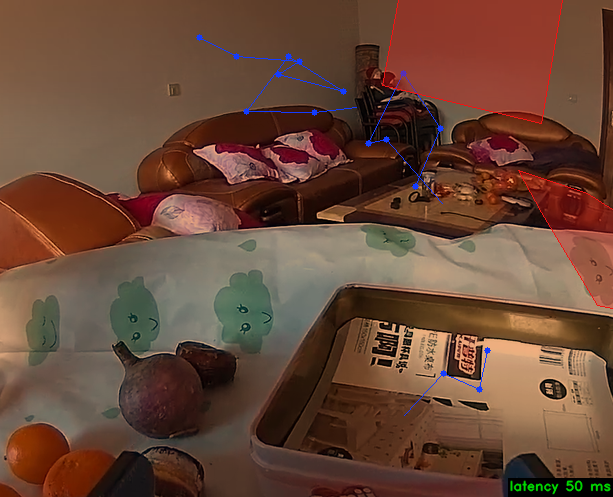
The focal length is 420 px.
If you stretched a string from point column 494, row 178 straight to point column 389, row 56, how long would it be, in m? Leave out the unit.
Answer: 2.87
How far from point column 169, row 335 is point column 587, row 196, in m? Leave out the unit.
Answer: 3.33
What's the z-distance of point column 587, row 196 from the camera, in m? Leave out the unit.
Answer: 2.72
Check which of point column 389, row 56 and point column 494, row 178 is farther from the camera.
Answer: point column 389, row 56
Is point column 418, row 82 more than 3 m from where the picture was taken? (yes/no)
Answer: Yes.
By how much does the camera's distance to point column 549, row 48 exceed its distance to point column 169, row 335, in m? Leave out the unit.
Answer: 3.05
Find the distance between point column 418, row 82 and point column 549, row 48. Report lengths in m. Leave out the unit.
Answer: 1.47
